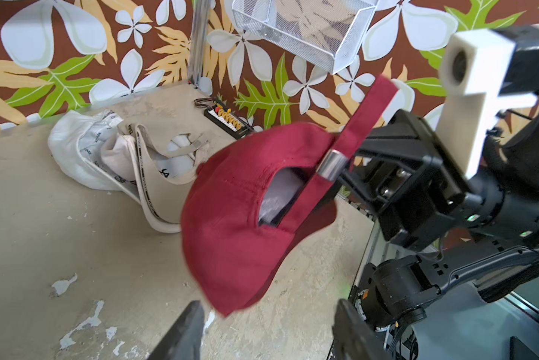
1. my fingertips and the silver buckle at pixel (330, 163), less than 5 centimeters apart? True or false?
False.
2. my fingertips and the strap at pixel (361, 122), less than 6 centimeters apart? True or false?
False.
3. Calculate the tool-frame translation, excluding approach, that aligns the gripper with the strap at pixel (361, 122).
Right 6.4 centimeters, then up 3.7 centimeters.
